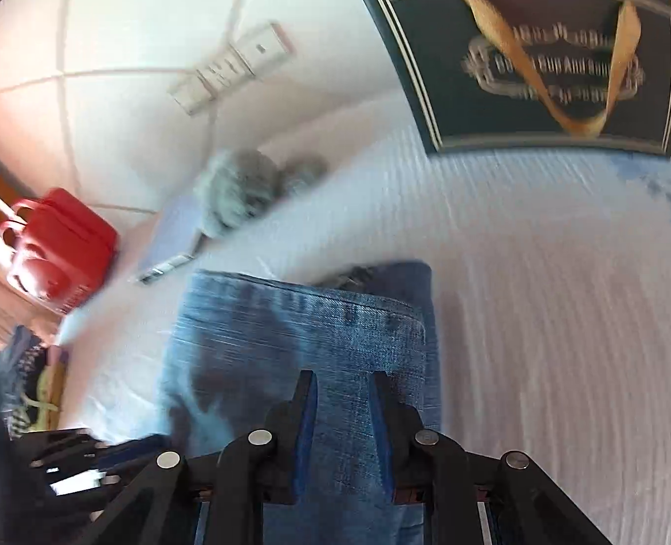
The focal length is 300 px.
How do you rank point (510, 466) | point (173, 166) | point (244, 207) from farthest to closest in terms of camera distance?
1. point (173, 166)
2. point (244, 207)
3. point (510, 466)

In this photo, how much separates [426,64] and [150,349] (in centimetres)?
40.0

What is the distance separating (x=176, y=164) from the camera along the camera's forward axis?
639 mm

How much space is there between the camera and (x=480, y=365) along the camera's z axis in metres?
0.16

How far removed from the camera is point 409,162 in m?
0.29

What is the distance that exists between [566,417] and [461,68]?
0.25 metres

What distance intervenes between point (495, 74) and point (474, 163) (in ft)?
0.30

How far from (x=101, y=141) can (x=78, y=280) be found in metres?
0.36

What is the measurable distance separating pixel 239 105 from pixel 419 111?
464 millimetres

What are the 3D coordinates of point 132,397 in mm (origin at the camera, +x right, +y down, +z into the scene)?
(-244, 142, 282)

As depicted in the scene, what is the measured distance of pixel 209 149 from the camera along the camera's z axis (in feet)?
2.04

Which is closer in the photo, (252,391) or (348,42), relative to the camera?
(252,391)

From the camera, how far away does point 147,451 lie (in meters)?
0.14

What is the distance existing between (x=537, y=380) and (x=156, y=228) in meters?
0.55

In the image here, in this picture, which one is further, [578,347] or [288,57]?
[288,57]

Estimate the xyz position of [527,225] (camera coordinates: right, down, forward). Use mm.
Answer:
(145, -39, 197)

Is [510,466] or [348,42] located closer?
[510,466]

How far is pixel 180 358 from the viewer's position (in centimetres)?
18.0

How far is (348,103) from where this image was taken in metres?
0.56

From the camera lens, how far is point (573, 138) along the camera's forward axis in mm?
193

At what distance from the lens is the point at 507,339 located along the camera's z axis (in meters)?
0.16

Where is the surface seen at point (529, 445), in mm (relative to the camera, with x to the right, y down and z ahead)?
(108, 93, 123)

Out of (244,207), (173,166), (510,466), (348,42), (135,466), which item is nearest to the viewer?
(510,466)
